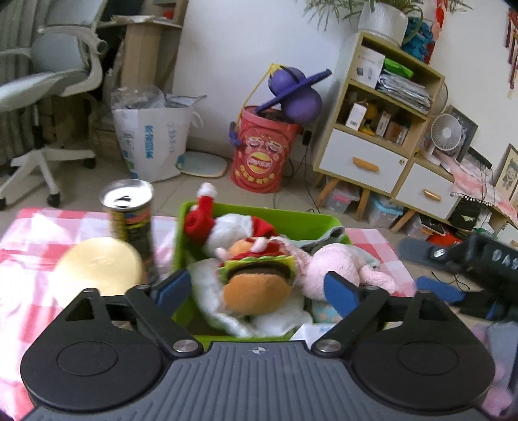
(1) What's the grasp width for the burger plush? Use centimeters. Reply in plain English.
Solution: The burger plush is approximately 7.2 cm in width.
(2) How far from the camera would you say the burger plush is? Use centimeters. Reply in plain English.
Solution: Looking through the camera, the burger plush is about 20.7 cm away.
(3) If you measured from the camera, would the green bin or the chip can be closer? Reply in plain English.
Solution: Of the green bin and the chip can, the lower depth value goes to the chip can.
